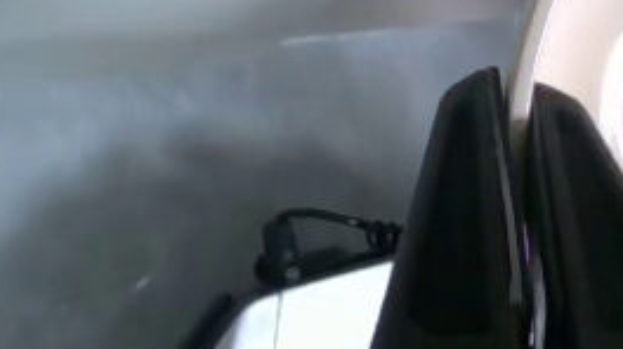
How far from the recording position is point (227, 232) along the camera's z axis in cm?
77.2

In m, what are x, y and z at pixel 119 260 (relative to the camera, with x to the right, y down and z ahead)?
(-0.170, 0.077, 0.739)

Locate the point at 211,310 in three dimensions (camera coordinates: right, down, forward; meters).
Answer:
(-0.072, 0.100, 0.596)

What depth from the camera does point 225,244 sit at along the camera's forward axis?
771 mm

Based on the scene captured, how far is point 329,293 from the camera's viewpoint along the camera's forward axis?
589mm

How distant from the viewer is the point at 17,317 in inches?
28.03

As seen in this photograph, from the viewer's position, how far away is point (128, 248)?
0.742 metres

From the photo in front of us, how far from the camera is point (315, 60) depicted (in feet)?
2.648

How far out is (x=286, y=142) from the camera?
79.6 cm

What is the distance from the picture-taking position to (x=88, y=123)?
0.732 meters

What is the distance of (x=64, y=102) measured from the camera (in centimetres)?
72.6

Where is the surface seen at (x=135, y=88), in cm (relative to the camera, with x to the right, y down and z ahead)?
(-15.9, -8.0, 74.5)
